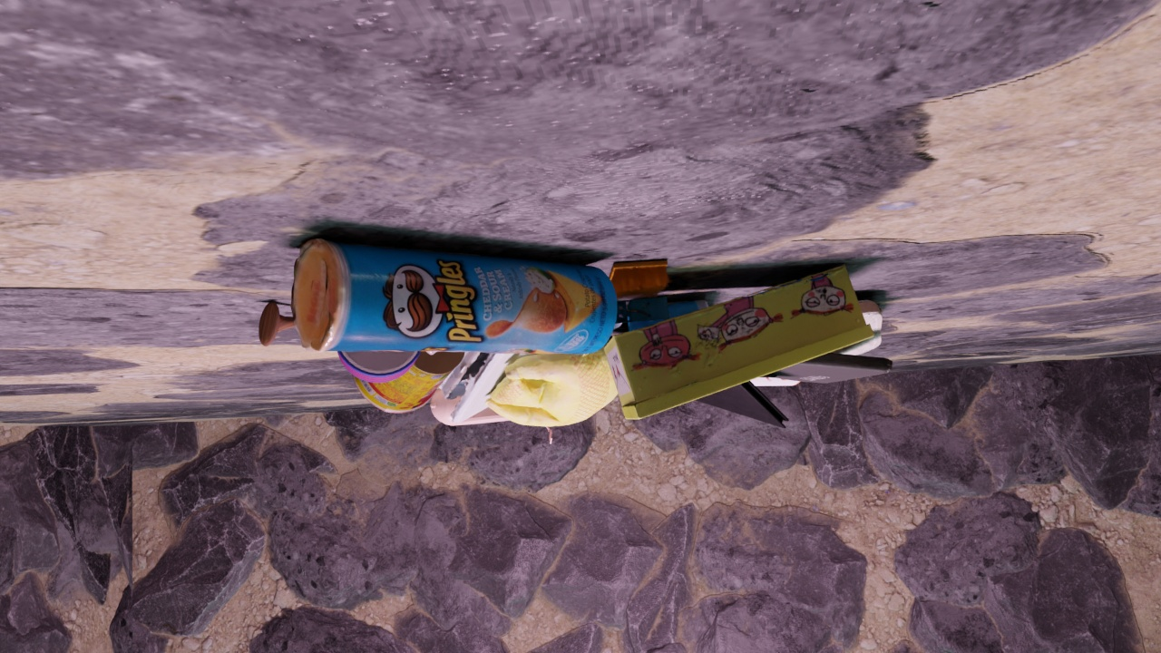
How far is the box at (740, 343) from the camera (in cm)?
76.6
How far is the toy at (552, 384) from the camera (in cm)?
88.0
